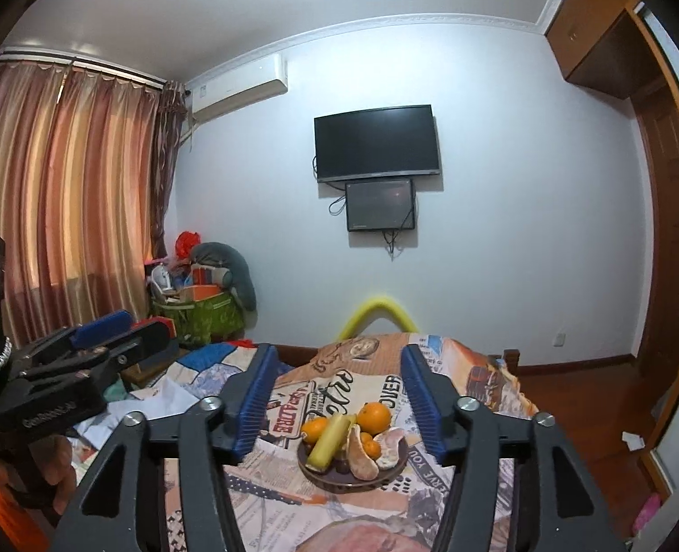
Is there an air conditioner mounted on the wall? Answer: Yes, there is.
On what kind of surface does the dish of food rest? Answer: It rests on a patterned fabric cover printed with lettering.
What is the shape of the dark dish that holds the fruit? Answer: Round
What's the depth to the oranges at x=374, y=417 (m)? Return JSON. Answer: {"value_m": 0.46}
